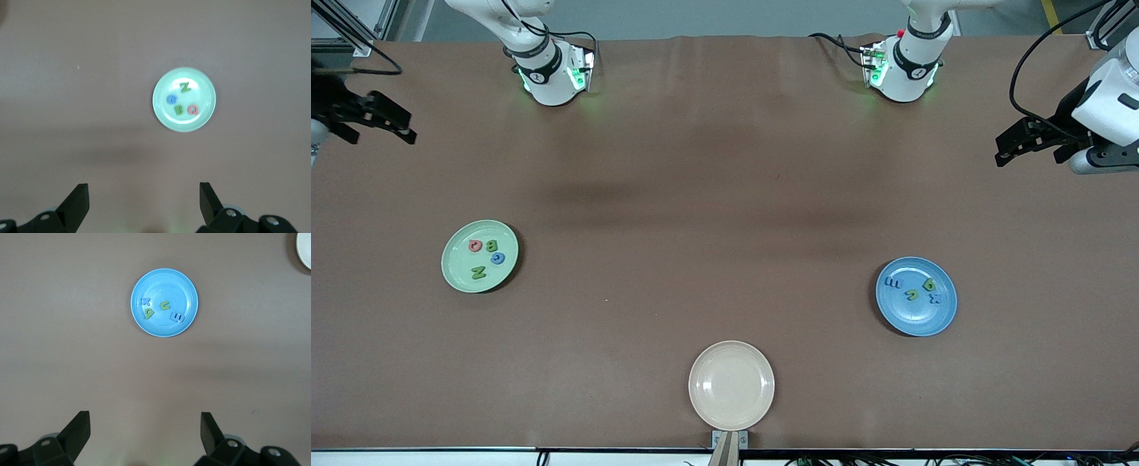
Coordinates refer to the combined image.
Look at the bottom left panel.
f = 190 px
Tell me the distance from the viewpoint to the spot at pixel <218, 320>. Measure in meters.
That's 0.588 meters.
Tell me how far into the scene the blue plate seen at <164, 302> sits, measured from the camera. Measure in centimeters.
57.7 centimeters.
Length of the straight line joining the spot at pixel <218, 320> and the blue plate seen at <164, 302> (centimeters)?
Approximately 17.7 centimeters.
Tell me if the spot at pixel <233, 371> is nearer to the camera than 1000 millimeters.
Yes
